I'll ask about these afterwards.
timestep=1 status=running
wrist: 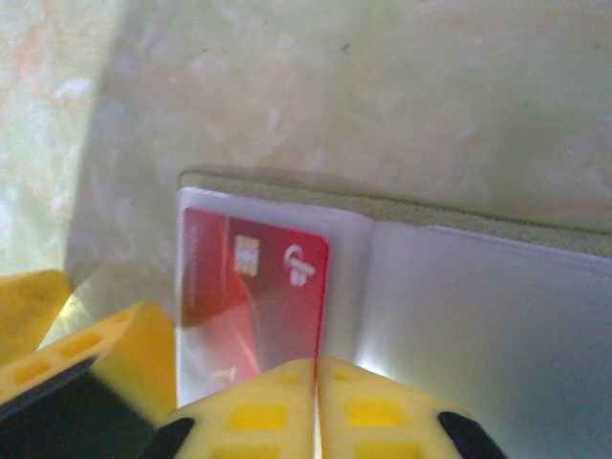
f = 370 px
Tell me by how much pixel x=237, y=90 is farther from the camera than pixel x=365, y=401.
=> Around 0.047 m.
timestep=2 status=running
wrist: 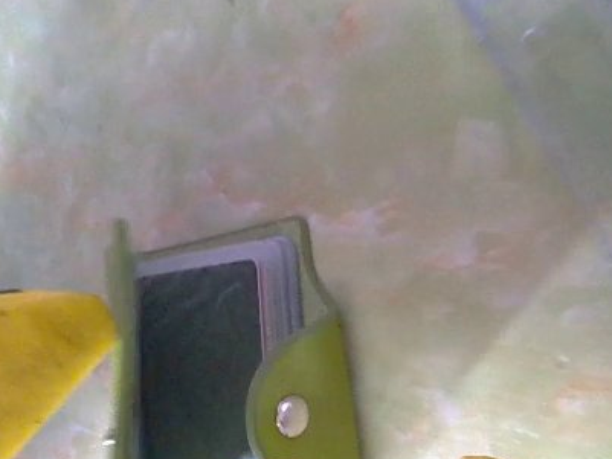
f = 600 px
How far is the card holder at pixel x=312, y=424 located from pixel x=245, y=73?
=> Around 0.114 m.
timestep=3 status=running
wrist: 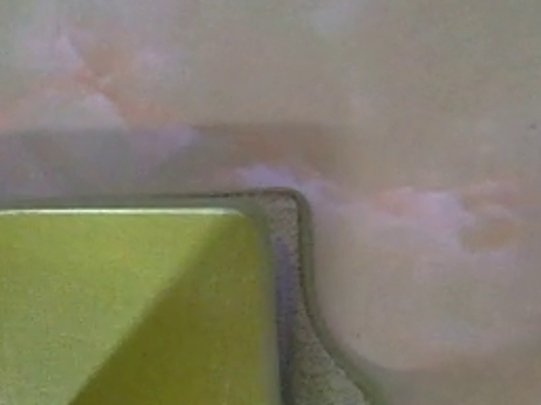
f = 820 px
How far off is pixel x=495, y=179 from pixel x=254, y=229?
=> Around 0.033 m.
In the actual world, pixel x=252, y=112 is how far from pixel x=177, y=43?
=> Around 0.017 m.
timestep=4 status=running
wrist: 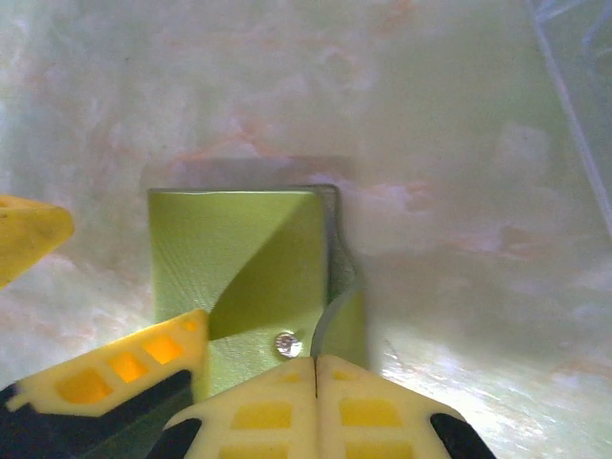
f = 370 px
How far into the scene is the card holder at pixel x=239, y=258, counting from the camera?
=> Around 0.128 m.
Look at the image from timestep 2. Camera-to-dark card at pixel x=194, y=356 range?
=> Around 0.199 m.
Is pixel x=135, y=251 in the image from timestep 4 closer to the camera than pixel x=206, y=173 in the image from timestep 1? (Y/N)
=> N.
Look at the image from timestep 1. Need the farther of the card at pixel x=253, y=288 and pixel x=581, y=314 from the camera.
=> The card at pixel x=253, y=288.
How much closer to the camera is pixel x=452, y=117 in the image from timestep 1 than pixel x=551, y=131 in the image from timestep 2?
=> 0.048 m.
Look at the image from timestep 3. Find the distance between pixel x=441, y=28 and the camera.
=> Around 0.113 m.
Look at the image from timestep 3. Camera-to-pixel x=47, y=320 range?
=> Around 0.120 m.
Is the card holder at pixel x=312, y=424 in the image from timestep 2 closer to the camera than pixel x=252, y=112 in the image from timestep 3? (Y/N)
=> N.
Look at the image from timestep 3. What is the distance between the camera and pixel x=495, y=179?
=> Around 0.109 m.
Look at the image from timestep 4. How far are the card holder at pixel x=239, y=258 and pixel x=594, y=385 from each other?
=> Around 0.111 m.
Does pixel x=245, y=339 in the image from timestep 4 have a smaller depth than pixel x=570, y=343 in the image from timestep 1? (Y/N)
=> N.
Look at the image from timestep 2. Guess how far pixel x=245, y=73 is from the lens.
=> Around 0.199 m.
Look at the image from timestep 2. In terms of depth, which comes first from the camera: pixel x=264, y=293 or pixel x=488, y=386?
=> Pixel x=488, y=386.
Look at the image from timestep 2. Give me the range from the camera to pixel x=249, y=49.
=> Around 0.198 m.
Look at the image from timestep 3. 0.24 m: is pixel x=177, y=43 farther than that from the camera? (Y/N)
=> N.
